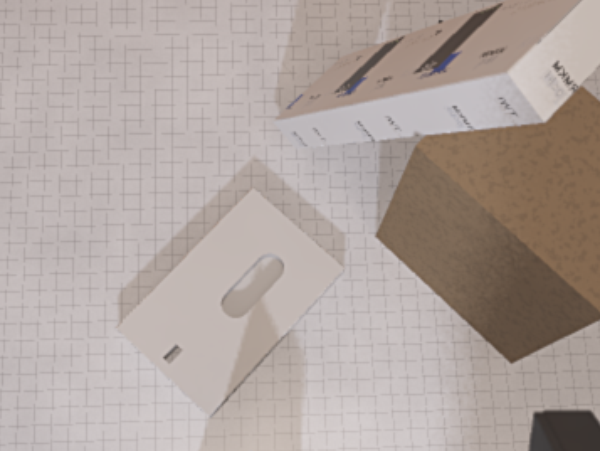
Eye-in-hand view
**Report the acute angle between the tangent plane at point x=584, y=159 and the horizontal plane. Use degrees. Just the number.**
0

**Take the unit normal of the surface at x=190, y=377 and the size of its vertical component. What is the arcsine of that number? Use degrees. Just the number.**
90

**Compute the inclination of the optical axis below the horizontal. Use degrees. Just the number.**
74

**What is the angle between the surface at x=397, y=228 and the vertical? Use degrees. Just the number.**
0

